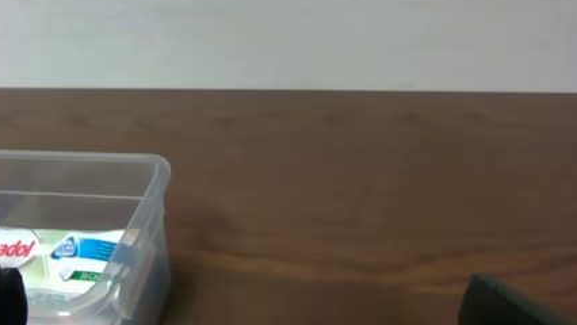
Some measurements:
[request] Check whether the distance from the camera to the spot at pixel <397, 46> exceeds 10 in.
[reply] yes
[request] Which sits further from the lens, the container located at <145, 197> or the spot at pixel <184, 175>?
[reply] the spot at pixel <184, 175>
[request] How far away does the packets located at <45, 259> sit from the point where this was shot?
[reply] 10.2 in
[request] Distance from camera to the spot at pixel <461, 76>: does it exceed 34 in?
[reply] no
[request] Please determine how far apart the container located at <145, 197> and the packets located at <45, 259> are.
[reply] 3.0 in
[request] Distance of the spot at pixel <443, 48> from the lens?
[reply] 22.6 in
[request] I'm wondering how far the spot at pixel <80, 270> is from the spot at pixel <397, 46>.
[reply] 18.4 in
